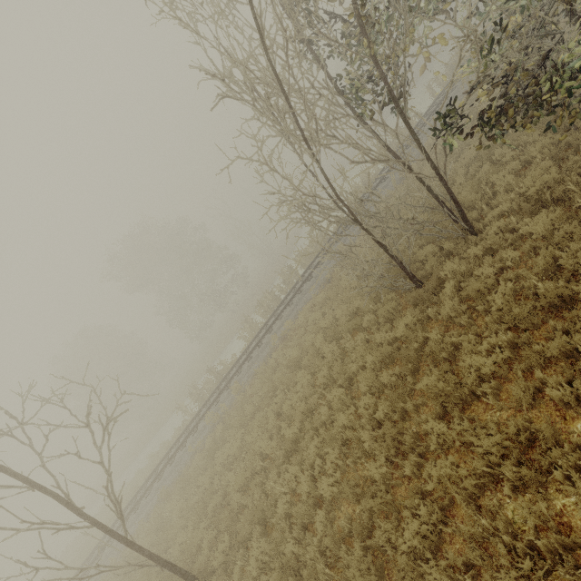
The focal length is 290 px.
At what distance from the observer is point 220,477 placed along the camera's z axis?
10.7 m

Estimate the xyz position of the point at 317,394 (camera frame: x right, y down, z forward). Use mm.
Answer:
(851, 3304, 9234)

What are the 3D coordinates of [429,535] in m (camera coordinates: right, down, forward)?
(1.95, 3.42, 4.06)

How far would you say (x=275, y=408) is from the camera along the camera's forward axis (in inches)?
419

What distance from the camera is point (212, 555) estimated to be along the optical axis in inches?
313

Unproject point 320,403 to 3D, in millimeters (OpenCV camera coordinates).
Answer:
(934, 3578, 9195)

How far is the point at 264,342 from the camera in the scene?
1666cm

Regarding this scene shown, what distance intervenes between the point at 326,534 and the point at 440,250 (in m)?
8.09

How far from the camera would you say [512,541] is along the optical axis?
3395 mm

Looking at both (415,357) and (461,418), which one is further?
(415,357)

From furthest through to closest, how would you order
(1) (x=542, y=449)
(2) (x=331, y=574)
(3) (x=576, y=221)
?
(3) (x=576, y=221), (2) (x=331, y=574), (1) (x=542, y=449)

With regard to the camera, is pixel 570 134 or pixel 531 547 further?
pixel 570 134

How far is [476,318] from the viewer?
6.34 m

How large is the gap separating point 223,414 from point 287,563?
33.1 feet

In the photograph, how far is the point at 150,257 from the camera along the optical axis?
110 ft

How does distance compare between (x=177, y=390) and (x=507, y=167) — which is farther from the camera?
(x=177, y=390)

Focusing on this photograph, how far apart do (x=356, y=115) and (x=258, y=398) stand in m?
11.1

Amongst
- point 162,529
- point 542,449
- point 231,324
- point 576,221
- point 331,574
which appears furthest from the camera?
point 231,324

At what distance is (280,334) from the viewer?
50.5 ft
